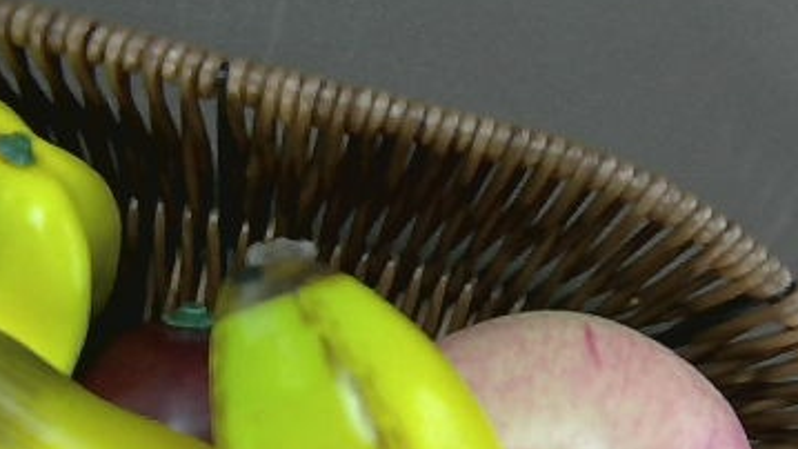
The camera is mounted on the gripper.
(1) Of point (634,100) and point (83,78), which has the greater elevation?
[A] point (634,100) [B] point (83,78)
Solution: [B] point (83,78)
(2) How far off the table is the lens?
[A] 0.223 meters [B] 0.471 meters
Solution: [A] 0.223 meters
